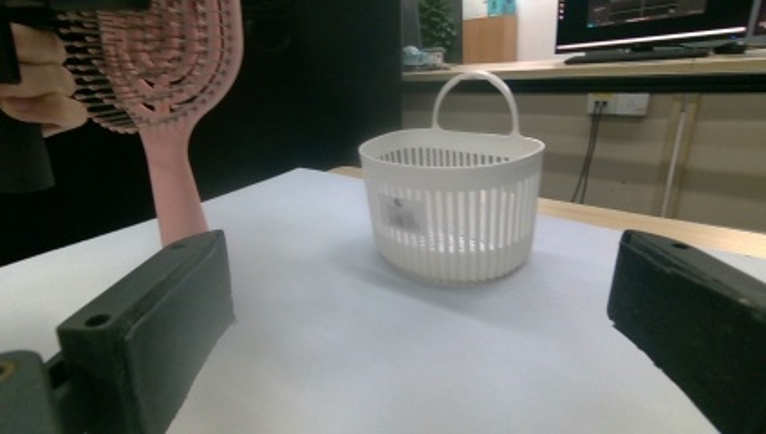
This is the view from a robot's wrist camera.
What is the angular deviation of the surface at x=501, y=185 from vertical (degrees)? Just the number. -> 4
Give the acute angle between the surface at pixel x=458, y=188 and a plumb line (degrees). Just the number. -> 1
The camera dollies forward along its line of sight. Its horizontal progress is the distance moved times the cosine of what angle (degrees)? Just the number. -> 23
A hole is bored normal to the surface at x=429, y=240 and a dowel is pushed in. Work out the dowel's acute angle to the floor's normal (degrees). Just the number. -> 87
